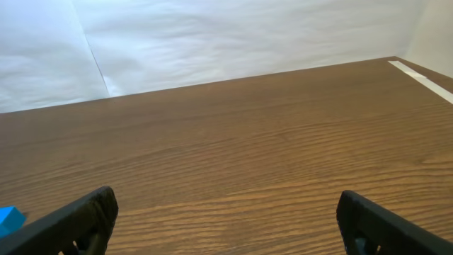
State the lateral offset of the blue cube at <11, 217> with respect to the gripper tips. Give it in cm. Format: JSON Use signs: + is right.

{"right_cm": -27.4}

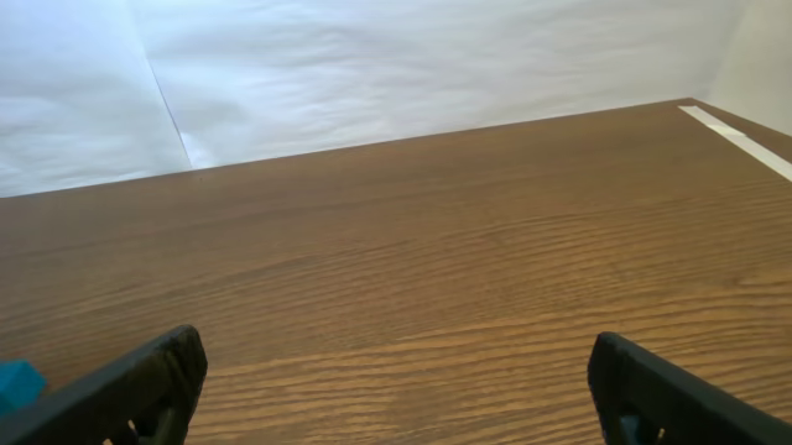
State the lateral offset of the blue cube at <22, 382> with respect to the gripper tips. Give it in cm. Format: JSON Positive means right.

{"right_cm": -27.3}

